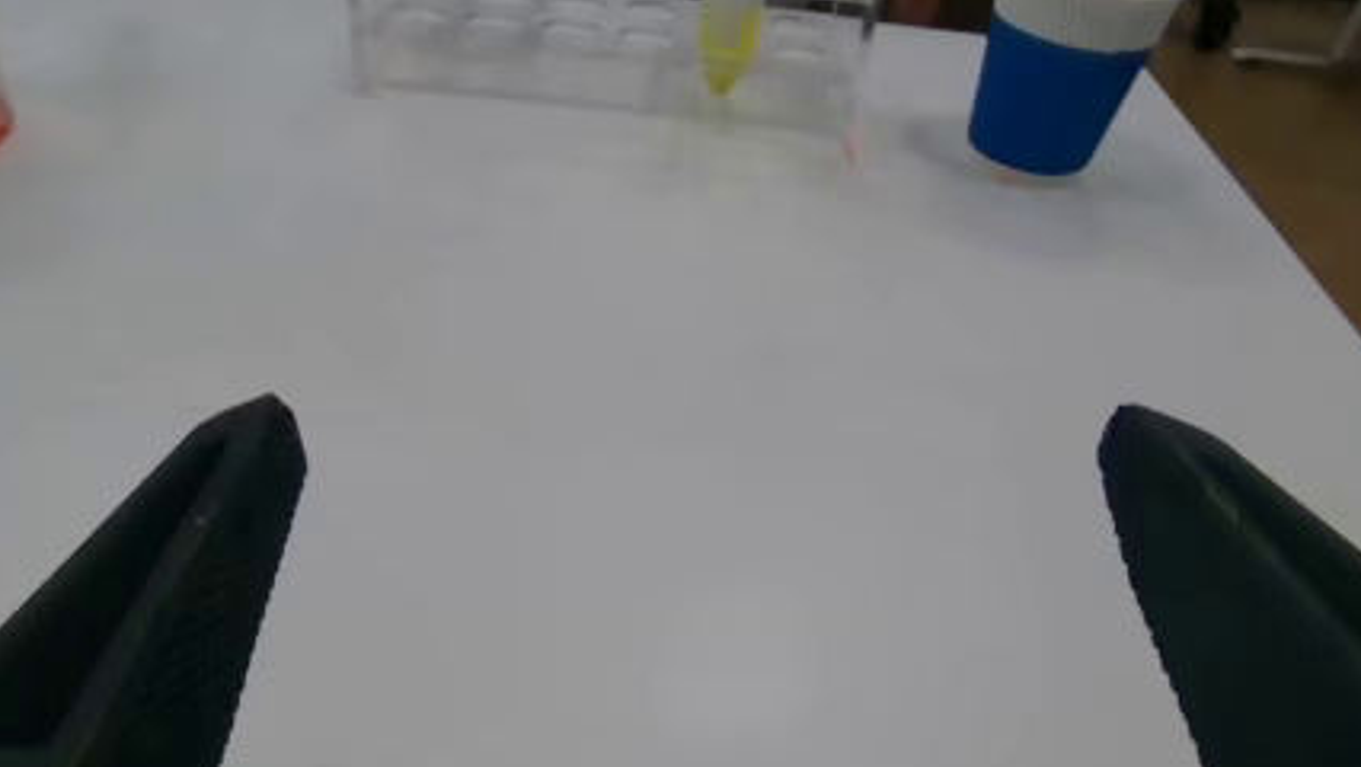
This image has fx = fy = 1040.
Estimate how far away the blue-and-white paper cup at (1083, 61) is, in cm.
44.4
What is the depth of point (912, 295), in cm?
41.2
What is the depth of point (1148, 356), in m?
0.395
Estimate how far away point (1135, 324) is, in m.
0.411
